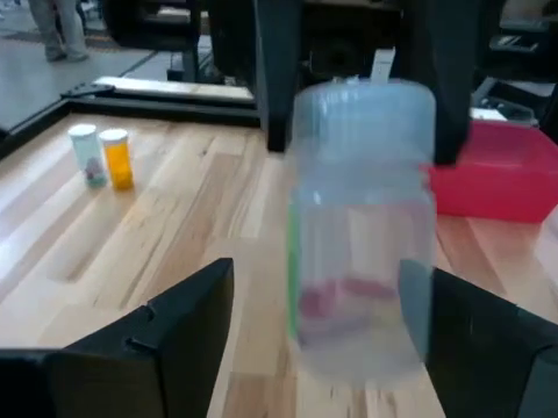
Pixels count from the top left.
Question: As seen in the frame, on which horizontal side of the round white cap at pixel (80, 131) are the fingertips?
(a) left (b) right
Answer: b

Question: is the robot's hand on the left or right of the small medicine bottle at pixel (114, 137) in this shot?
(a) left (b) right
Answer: b

